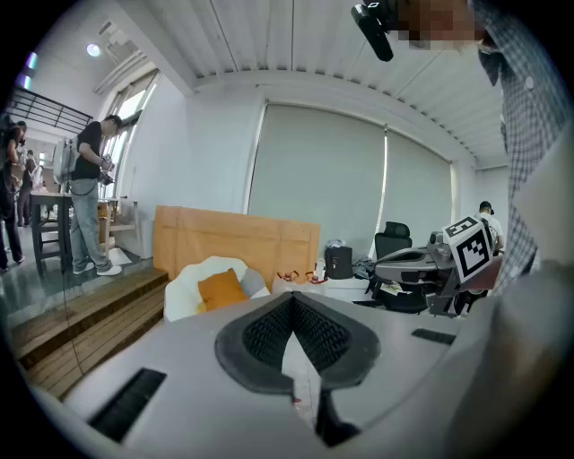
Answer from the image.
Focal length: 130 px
Guess how far the orange cushion is from the lens. Tell me briefly.
The distance between the lens and the orange cushion is 0.98 m.
Would you say the spot at pixel (x=229, y=300) is behind the spot at pixel (x=300, y=116), depth-wise, from the camera's view?
No
How far away does the spot at pixel (x=226, y=186) sit from the point where this was shot? Tell me briefly.
The spot at pixel (x=226, y=186) sits 1.36 m from the camera.
